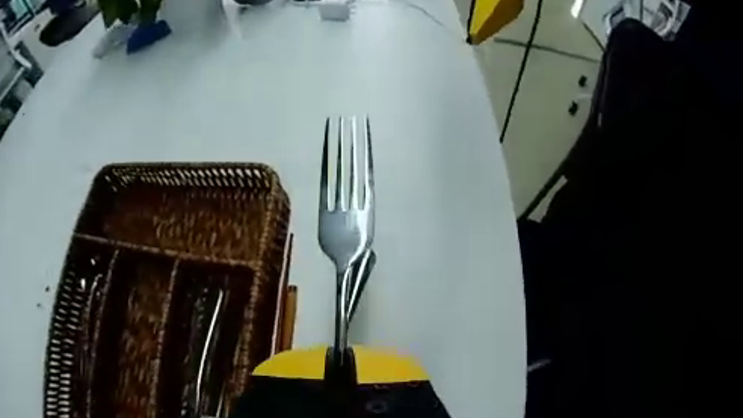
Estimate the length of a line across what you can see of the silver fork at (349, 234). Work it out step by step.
Physical span ≈ 2.4 cm
Edge pixels: (319, 234), (373, 234)
Span in pixels = 373 − 319 = 54 px
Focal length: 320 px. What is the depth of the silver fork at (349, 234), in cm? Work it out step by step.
Distance from the camera = focal length × physical span ÷ span in pixels = 320 × 2.4 ÷ 54 = 14.2 cm
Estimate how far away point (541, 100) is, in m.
1.369
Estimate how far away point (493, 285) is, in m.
0.272
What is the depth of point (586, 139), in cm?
37.2
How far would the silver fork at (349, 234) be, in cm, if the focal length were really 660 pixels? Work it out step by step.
Distance from the camera = focal length × physical span ÷ span in pixels = 660 × 2.4 ÷ 54 = 29.3 cm
